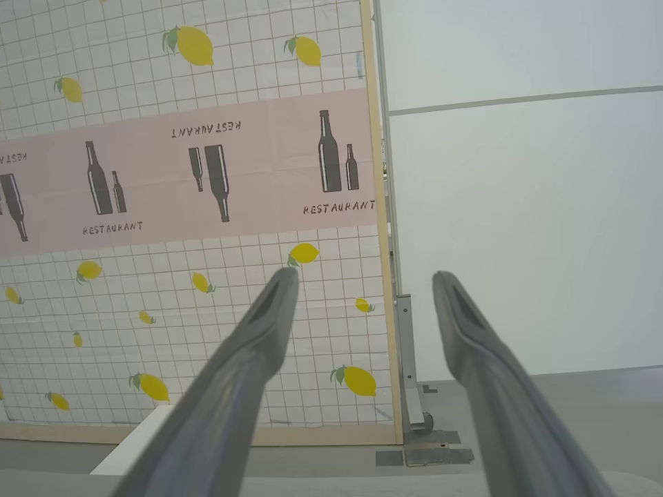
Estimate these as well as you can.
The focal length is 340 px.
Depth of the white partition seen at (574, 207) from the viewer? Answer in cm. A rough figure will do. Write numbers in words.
Eighty-nine centimetres.

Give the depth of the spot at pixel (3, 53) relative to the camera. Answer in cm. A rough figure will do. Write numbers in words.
Eighty-six centimetres.

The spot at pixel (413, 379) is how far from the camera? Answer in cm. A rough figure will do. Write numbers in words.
Ninety-seven centimetres.

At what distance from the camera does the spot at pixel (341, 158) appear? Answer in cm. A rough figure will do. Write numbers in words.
Seventy-nine centimetres.

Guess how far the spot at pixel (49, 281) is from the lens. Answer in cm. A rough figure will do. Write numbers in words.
Ninety-eight centimetres.

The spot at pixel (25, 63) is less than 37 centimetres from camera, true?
No.

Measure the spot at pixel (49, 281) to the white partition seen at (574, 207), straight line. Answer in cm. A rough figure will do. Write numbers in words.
One hundred forty-eight centimetres.

